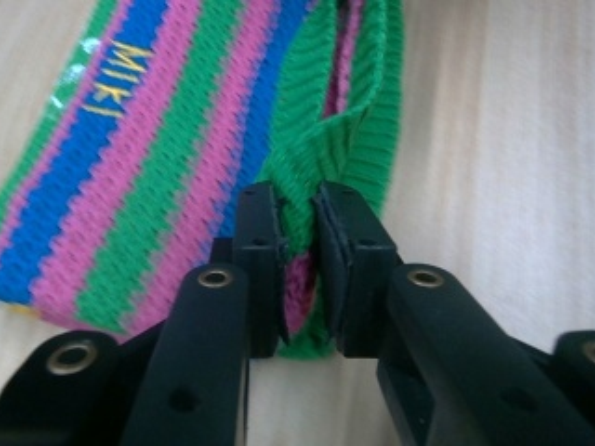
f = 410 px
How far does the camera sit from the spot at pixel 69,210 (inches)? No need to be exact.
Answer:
5 inches
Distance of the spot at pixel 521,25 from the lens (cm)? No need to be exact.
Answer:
15 centimetres
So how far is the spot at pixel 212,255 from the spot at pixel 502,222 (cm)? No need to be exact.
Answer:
9 centimetres
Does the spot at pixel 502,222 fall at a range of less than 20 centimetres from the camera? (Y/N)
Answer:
Y
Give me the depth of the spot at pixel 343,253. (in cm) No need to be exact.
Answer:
8 centimetres
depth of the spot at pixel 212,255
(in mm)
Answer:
89 millimetres
